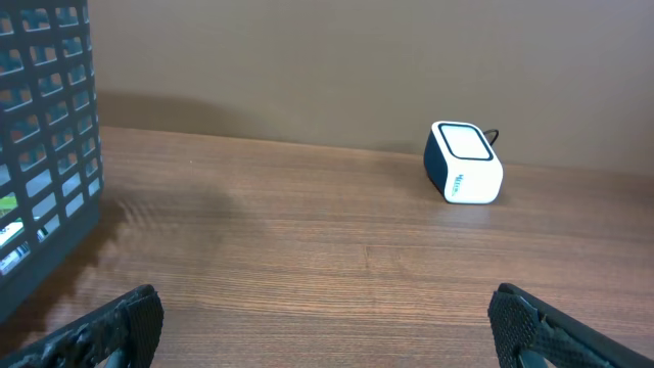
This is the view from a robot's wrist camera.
The approach-axis offset between the TCP and the basket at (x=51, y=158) is 19.0 centimeters.
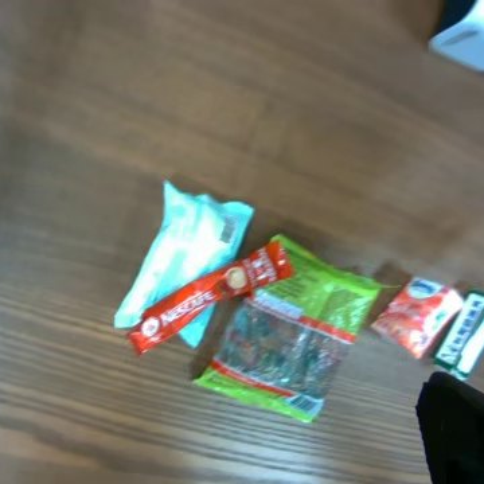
The approach-axis offset between the TCP and the barcode at (x=307, y=404) is 24.7 centimeters.
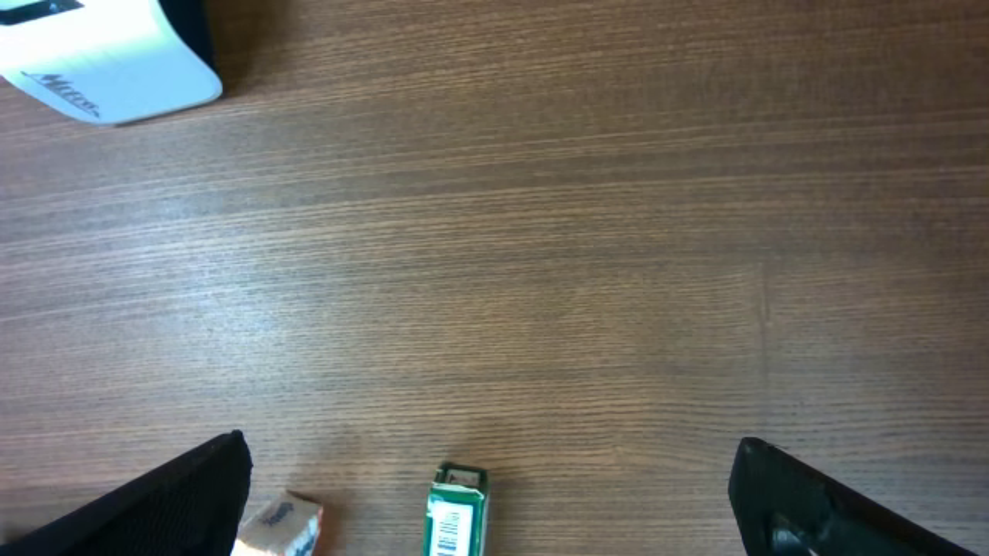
The approach-axis offset between the TCP and the white scanner is 17.6 centimeters.
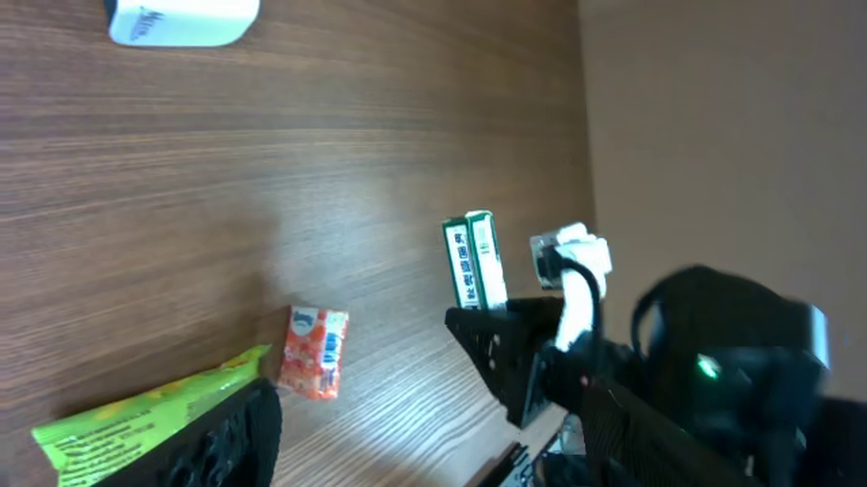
The approach-axis offset between the TCP and the packet at (x=317, y=325) is 22.4 centimeters.
